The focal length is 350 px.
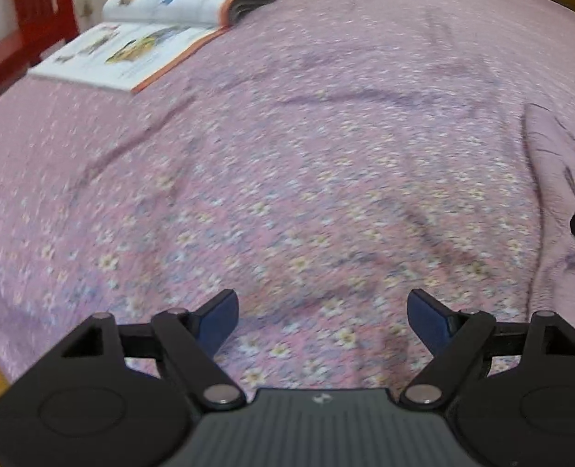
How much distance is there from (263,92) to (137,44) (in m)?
0.220

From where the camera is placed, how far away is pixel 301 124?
262mm

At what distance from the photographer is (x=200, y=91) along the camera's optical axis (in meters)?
0.289

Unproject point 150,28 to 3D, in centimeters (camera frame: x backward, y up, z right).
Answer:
(-39.0, 27.7, -19.9)

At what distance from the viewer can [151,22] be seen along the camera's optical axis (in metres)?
0.402

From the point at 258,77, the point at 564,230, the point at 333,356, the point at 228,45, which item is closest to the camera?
the point at 333,356

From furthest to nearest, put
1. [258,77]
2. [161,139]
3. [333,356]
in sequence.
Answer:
1. [258,77]
2. [161,139]
3. [333,356]

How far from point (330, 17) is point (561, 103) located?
0.335 m

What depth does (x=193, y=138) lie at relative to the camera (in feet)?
0.824

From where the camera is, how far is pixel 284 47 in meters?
0.339

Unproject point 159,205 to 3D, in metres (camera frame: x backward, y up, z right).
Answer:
(-0.212, 0.017, -0.083)

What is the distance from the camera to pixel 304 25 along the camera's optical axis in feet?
1.239

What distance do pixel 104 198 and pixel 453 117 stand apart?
29.3 centimetres

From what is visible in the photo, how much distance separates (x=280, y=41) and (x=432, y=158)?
229 millimetres

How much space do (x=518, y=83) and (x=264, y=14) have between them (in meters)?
0.350

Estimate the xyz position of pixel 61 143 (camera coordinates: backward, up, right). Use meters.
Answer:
(-0.255, 0.076, -0.206)

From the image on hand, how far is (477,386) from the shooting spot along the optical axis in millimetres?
57

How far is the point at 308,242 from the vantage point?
19.9 cm

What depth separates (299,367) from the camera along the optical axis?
15.9cm

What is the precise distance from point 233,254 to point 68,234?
0.379 feet

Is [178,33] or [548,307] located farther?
[178,33]

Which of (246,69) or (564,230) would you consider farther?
(246,69)

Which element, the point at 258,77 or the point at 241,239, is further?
the point at 258,77
